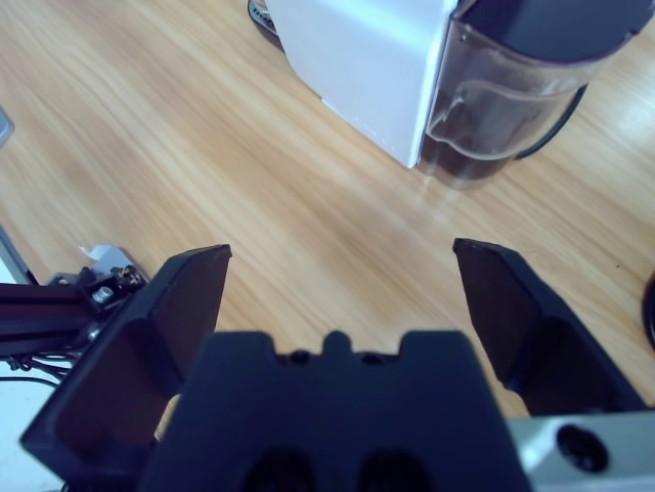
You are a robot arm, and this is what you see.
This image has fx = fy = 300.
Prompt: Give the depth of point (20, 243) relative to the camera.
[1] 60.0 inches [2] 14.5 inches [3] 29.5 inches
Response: [2] 14.5 inches

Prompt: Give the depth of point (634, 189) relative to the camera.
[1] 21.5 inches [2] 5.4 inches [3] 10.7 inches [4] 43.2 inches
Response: [3] 10.7 inches

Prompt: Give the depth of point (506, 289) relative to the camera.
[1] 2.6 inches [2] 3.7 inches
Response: [2] 3.7 inches

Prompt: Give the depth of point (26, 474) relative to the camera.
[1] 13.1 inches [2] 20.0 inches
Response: [1] 13.1 inches

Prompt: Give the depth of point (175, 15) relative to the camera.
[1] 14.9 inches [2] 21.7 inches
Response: [1] 14.9 inches

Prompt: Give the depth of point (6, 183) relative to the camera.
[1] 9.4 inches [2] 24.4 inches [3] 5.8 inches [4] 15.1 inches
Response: [4] 15.1 inches

